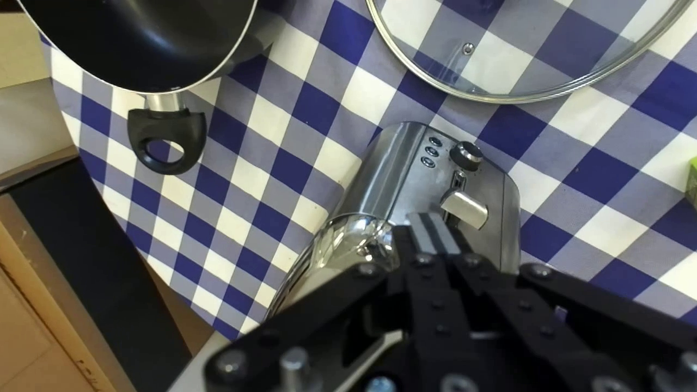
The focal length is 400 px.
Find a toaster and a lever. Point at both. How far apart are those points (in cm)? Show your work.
Toaster: at (403, 184), depth ≈ 29.1 cm
Lever: at (465, 208), depth ≈ 25.0 cm
Difference in the image plane ≈ 3.7 cm
Depth difference = 29.1 - 25.0 = 4.1 cm
Straight-line distance = sqrt(difference in the image plane^2 + depth difference^2) = sqrt(3.7^2 + 4.1^2) = 5.5 cm
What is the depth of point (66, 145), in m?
1.12
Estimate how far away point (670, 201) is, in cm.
34.8
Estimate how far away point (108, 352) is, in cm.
80.9
